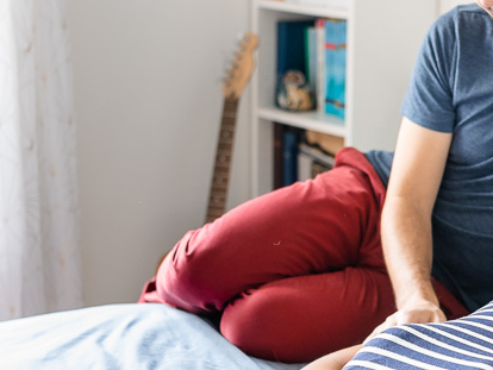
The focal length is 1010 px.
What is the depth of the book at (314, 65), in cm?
279.7
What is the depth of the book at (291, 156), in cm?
296.1
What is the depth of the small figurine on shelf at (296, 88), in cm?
284.2
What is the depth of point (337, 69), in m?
2.697
